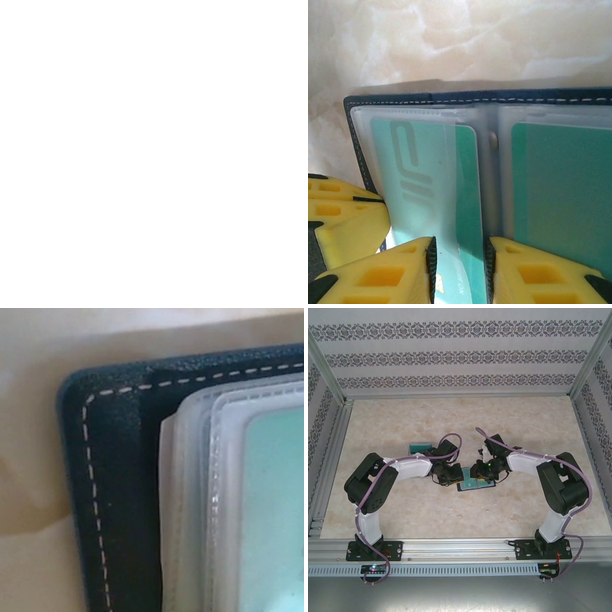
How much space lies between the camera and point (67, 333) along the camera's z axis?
0.067 meters

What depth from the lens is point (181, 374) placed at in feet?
0.240

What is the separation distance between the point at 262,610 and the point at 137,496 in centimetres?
3.7

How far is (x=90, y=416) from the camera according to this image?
6.9cm

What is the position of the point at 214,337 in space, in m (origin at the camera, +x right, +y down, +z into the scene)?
(0.010, -0.020, 0.076)

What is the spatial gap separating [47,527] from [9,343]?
2.8 centimetres

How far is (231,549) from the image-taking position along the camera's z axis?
82mm

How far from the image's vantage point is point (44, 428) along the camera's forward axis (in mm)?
69

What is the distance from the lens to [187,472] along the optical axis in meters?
0.075

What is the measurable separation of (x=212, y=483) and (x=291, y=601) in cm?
3.5

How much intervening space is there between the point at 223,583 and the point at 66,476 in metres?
0.035

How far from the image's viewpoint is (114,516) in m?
0.076

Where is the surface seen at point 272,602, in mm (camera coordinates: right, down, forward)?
(24, 28, 90)

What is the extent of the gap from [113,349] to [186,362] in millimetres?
12

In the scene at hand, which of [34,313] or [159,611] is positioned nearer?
[34,313]

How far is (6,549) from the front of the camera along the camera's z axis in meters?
0.072

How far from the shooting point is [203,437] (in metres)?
0.074

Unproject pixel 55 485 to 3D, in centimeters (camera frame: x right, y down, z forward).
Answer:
(-1.4, 0.4, 7.3)

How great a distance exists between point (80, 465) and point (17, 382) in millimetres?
14
